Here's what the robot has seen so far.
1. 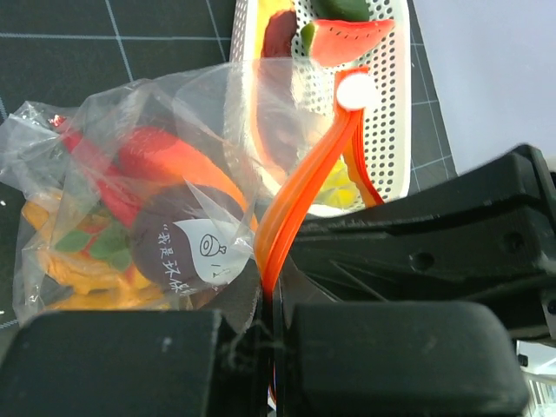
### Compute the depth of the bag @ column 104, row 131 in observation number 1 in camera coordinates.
Around 26.4 centimeters.

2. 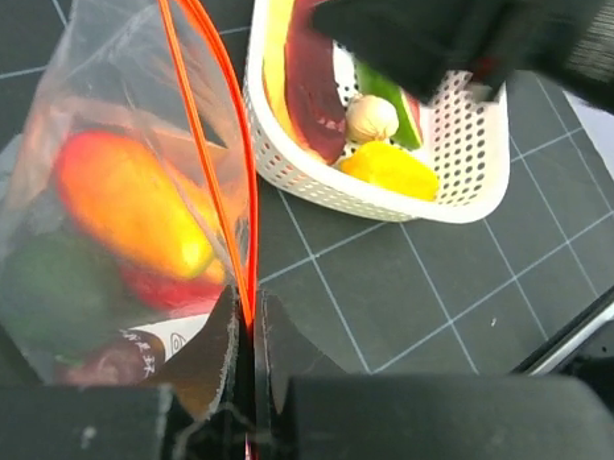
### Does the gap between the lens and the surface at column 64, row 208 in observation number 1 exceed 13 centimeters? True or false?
True.

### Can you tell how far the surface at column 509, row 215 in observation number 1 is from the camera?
Around 12.4 centimeters.

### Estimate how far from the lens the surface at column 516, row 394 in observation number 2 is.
Around 3.5 centimeters.

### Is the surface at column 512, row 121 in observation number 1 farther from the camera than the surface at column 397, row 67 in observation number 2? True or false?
True.

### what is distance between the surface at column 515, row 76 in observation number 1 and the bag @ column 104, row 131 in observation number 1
Around 66.3 centimeters.

